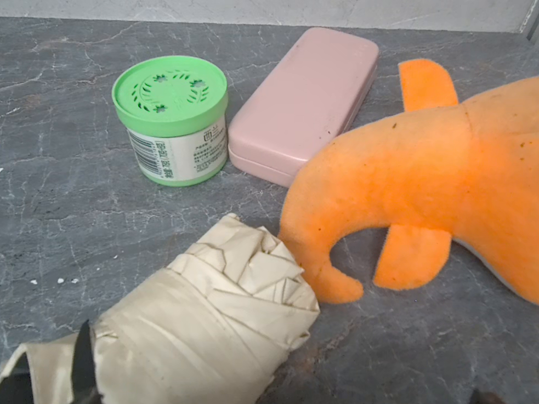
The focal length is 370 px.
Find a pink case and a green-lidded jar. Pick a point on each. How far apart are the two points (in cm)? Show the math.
Pink case: at (303, 106), depth ~ 24.6 cm
Green-lidded jar: at (171, 92), depth ~ 21.7 cm
Offset across the image ~ 7.8 cm
Depth offset = 24.6 - 21.7 = 2.9 cm
Total distance = sqrt(offset across the image**2 + depth offset**2) = sqrt(7.8**2 + 2.9**2) = 8.3 cm
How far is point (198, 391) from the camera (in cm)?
12.5
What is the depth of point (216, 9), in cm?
39.3
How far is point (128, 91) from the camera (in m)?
0.215
